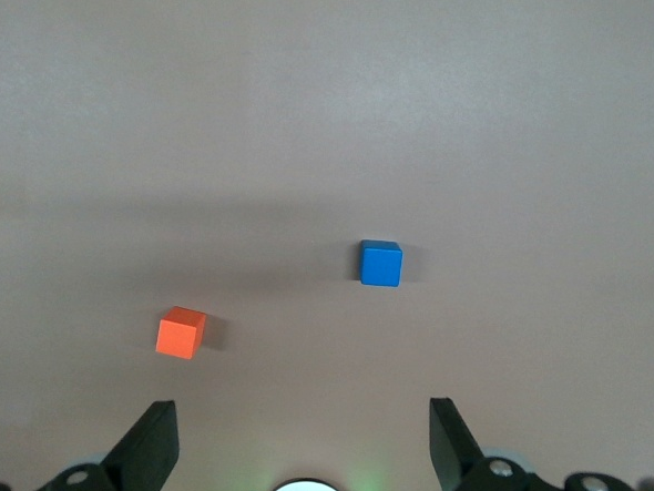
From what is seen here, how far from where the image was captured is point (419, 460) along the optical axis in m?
0.673

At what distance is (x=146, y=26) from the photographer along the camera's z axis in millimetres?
530

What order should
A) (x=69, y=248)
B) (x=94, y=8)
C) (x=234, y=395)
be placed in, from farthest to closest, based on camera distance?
(x=234, y=395)
(x=69, y=248)
(x=94, y=8)

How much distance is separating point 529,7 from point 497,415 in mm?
568

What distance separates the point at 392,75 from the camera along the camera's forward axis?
21.24 inches

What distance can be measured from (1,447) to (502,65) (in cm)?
92.7

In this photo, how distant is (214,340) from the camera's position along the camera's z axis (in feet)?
2.065

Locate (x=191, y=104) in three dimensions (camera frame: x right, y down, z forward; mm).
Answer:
(-174, -181, 552)

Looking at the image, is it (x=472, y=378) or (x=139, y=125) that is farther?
(x=472, y=378)

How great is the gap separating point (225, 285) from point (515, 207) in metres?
0.415

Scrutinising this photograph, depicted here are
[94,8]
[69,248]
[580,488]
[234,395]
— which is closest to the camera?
[580,488]

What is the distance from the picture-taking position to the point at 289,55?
536 mm

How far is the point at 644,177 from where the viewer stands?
56.3cm

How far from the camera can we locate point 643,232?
58.0 centimetres

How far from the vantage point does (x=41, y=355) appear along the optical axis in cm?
63.9

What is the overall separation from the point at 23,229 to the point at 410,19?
1.922 ft

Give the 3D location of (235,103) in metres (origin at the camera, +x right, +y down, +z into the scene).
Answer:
(-0.117, -0.182, 0.550)

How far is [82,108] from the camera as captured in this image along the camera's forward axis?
0.554 metres

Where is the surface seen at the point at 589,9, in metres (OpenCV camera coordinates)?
(0.319, -0.288, 0.517)

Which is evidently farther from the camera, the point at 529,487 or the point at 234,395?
the point at 234,395

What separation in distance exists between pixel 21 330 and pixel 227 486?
0.397m

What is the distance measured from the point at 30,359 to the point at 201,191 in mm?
374

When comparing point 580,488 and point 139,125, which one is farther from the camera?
point 139,125
